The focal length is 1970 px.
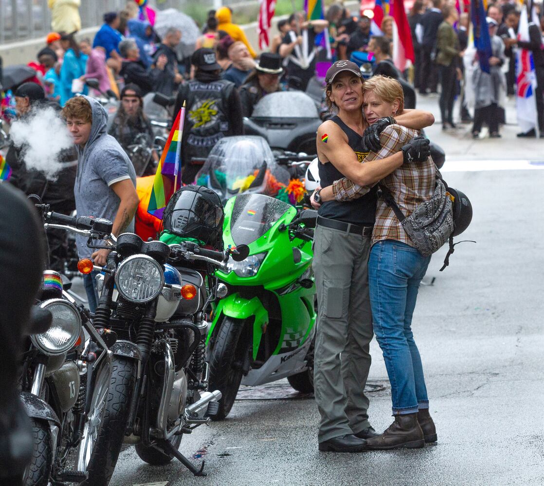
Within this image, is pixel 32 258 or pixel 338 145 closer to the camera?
pixel 32 258

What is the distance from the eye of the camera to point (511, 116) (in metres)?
42.2

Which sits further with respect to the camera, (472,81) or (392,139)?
(472,81)

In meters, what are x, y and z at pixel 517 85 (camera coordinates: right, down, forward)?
(4.50, -2.89, 36.11)

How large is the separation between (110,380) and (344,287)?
6.91 feet

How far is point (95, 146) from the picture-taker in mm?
12241

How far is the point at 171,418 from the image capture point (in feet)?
30.7

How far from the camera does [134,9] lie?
40538 millimetres

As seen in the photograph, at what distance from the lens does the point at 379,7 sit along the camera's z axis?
35201 mm

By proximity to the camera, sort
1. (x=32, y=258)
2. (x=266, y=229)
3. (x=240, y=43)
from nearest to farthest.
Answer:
(x=32, y=258) < (x=266, y=229) < (x=240, y=43)

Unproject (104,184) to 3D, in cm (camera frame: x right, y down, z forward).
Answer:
(-104, -37, 1227)

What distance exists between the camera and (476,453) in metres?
9.81

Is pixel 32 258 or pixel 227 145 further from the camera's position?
pixel 227 145

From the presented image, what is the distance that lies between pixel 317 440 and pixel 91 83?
44.6 feet

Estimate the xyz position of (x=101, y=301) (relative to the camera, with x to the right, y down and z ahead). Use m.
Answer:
(-0.79, 0.27, 9.14)

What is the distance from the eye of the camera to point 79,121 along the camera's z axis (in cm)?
1216

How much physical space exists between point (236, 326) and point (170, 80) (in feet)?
70.2

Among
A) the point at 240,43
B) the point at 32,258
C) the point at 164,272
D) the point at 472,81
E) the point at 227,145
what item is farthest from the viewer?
the point at 472,81

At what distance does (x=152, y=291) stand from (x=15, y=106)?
11244 millimetres

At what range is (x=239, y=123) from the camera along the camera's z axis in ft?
61.8

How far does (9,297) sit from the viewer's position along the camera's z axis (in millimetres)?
4096

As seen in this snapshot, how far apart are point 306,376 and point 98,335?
13.4 feet

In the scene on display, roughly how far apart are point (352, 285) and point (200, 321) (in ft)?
3.11
